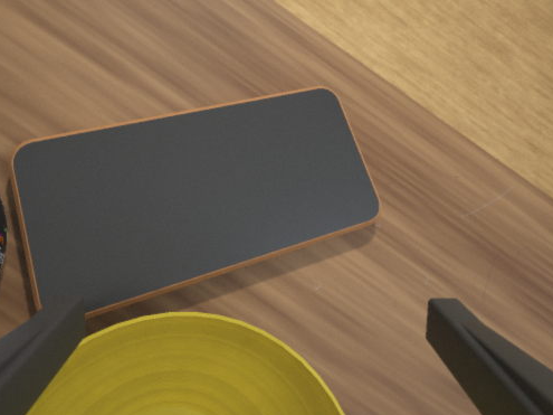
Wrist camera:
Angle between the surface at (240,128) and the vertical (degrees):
90
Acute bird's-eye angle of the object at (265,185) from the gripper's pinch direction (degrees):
19
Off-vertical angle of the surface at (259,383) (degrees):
44
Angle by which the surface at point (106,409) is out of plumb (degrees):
49
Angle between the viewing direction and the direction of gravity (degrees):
23
